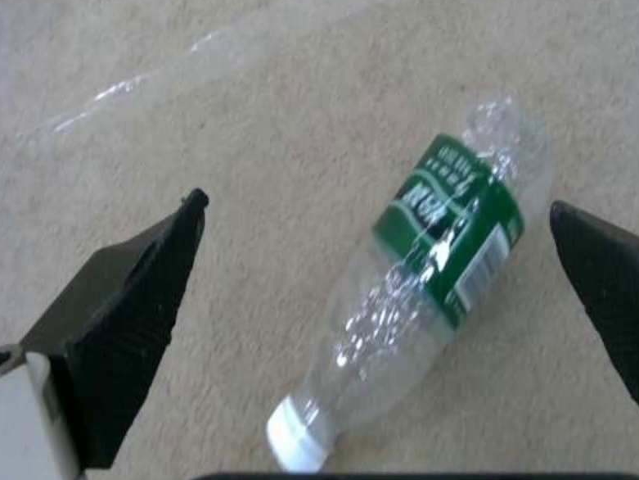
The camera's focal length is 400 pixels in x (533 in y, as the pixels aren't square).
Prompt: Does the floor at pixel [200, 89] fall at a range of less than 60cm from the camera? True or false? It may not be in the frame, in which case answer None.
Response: true

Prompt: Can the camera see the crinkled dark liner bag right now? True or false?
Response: false

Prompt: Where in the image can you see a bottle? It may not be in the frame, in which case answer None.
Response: [414, 286]

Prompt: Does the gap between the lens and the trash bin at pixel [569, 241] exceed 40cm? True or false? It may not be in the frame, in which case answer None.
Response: None

